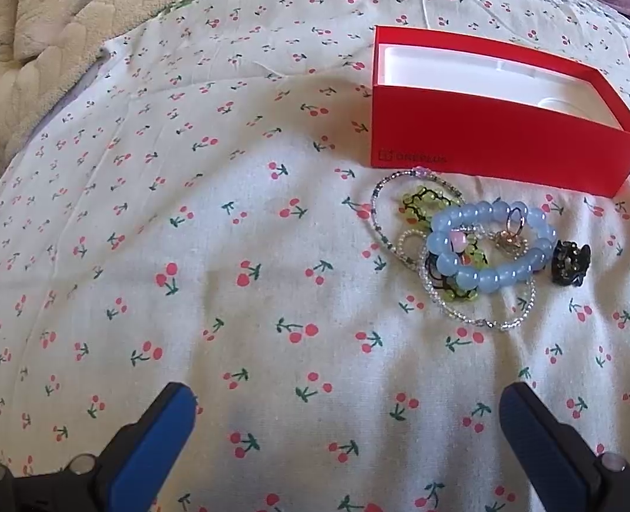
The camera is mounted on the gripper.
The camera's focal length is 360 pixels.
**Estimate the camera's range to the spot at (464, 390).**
Depth: 13.8 centimeters.

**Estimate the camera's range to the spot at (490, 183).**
Depth: 19.9 centimeters.

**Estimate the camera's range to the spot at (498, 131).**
Depth: 17.4 centimeters.

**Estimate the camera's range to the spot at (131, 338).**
Depth: 16.7 centimeters.

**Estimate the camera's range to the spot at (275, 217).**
Depth: 19.6 centimeters.

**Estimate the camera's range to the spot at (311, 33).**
Depth: 30.9 centimeters.

